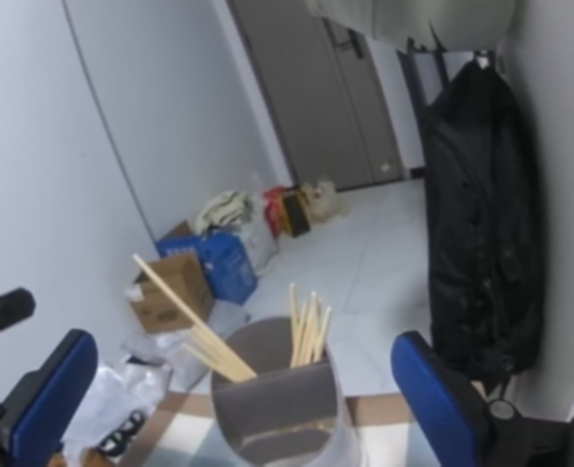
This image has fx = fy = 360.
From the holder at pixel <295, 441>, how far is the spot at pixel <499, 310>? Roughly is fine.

Around 28 centimetres, point to point.

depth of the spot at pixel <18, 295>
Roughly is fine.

About 16 centimetres from the camera.

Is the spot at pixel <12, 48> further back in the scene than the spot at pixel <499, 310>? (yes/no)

Yes.

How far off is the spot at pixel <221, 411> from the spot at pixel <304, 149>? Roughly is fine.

248 centimetres or so.

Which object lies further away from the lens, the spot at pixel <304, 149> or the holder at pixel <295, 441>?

The spot at pixel <304, 149> is more distant.

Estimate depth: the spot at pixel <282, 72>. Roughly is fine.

About 239 centimetres.

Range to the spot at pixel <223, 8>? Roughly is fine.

The depth is 222 centimetres.

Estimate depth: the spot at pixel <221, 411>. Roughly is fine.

It's 28 centimetres away.

